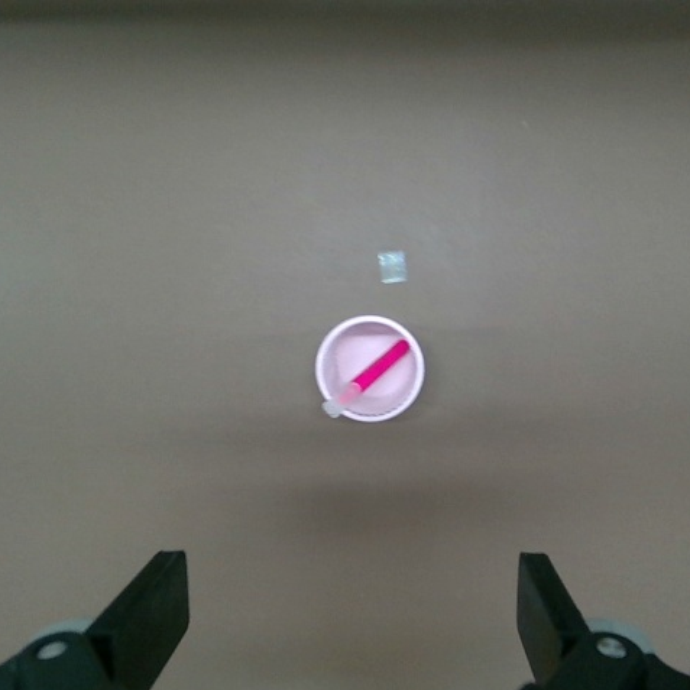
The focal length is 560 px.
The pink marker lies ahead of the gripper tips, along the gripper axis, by 13.6 inches.
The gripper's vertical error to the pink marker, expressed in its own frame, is 0.3 inches up.
